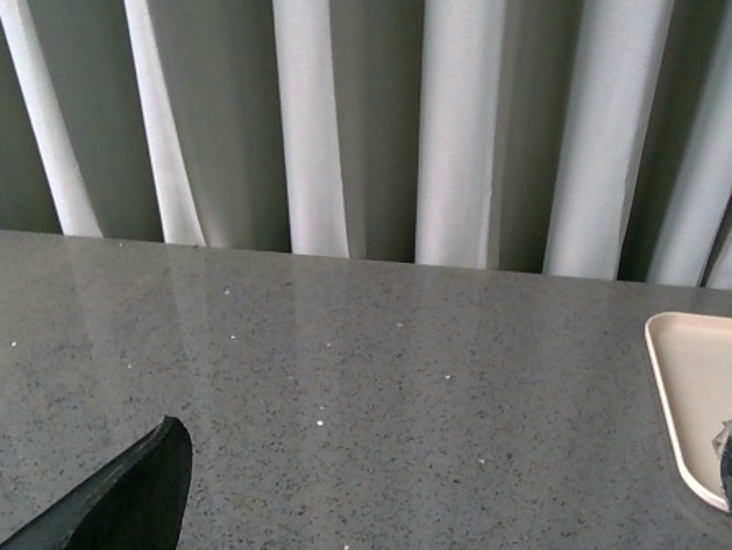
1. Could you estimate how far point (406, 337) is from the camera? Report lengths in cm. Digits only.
55.9
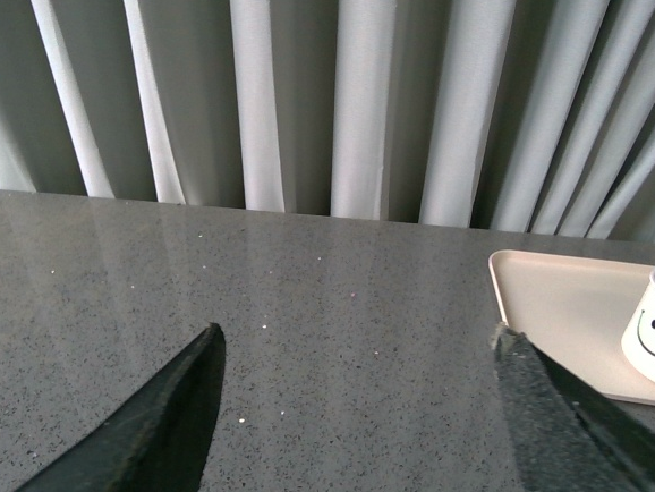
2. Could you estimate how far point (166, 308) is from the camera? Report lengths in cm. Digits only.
48.1
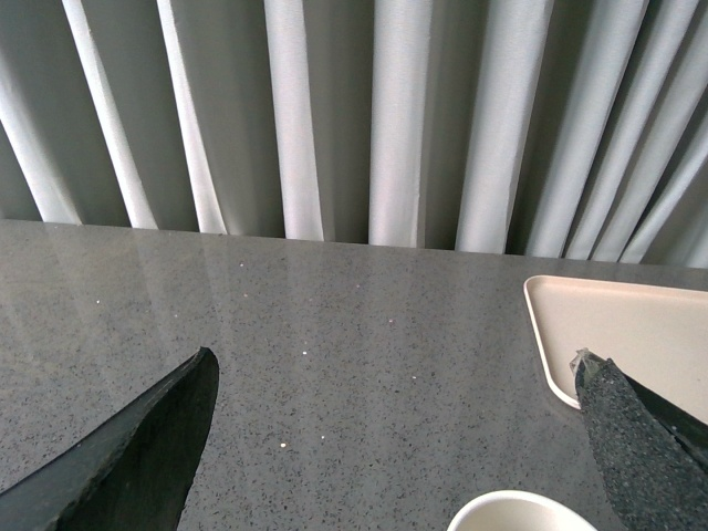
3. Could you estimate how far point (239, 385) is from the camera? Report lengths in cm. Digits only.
42.1
